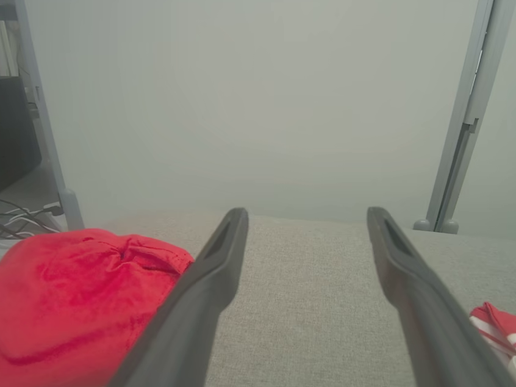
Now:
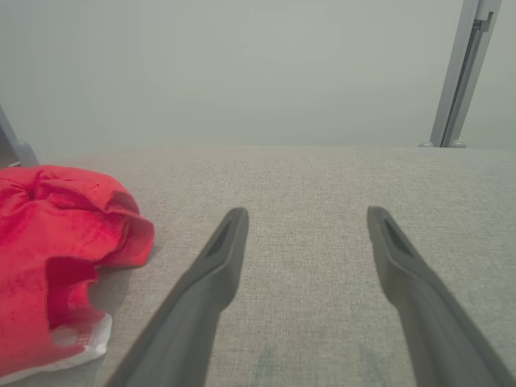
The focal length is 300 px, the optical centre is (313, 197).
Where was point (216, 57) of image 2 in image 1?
[247, 138]
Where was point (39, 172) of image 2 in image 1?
[129, 239]
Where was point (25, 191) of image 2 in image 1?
[119, 253]
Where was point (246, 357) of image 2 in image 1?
[269, 386]
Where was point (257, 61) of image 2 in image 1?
[280, 144]
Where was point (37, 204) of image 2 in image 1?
[130, 264]
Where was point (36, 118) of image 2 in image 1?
[87, 172]
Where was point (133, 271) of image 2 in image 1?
hidden
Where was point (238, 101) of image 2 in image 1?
[261, 173]
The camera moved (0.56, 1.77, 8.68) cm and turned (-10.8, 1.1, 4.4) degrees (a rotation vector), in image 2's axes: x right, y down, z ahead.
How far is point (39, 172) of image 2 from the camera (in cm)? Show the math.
Same point in image 1: (129, 239)
Lens distortion: too large to triangulate
Depth: about 19.3 cm
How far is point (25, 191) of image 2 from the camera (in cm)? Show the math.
Same point in image 1: (119, 253)
Lens distortion: too large to triangulate
Depth: about 18.4 cm
